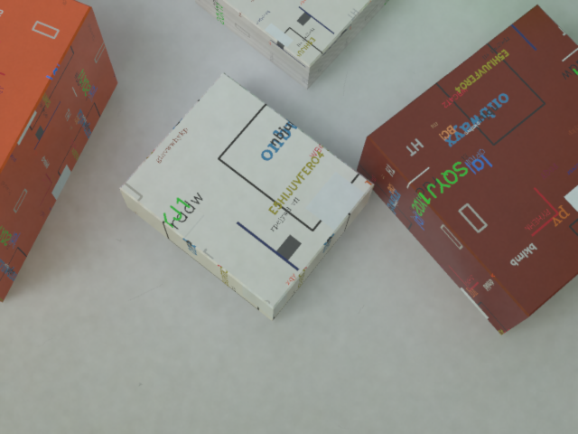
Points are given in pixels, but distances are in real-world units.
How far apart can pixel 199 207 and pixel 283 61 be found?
9.0 cm

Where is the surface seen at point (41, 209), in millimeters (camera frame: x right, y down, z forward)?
(-113, -4, 425)

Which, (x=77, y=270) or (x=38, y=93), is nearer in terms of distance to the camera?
(x=38, y=93)

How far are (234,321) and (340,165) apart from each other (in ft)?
0.282

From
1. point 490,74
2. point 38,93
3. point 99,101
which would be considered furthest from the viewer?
point 99,101

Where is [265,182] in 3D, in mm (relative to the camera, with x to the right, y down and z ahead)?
(-10, -16, 415)

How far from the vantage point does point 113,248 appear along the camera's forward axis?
43.4 cm

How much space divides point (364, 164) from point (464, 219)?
0.060 metres

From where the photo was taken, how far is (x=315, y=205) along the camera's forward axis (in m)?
0.412

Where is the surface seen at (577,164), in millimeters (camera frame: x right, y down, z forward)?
(126, -23, 404)

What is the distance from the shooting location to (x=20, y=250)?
41.9 cm

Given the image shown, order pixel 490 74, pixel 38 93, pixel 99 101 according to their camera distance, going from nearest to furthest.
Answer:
pixel 38 93 < pixel 490 74 < pixel 99 101

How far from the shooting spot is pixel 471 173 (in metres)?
0.401

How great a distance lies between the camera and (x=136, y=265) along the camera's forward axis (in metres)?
0.432

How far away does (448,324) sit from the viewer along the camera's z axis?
0.429 metres

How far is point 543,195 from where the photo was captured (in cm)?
39.9

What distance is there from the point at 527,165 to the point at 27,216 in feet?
0.724

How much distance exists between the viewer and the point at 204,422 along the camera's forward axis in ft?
1.354

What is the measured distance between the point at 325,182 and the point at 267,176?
2.6 cm

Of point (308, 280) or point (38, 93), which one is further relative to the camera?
point (308, 280)

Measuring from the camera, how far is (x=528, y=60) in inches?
16.42

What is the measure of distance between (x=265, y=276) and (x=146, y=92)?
0.119 m
